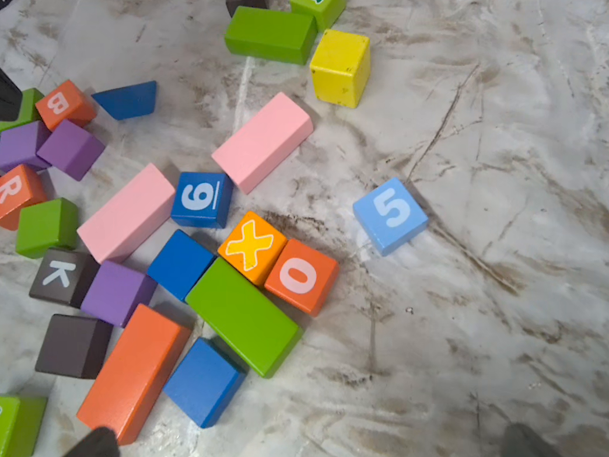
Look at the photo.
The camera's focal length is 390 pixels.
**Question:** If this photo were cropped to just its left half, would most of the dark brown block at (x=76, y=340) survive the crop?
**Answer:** Yes

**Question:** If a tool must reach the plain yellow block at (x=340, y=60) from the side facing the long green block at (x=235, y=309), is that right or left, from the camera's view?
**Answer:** Left

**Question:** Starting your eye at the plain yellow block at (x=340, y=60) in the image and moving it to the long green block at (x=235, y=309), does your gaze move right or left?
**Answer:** Left

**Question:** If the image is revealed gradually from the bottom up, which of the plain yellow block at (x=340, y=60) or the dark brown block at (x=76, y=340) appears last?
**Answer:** The plain yellow block

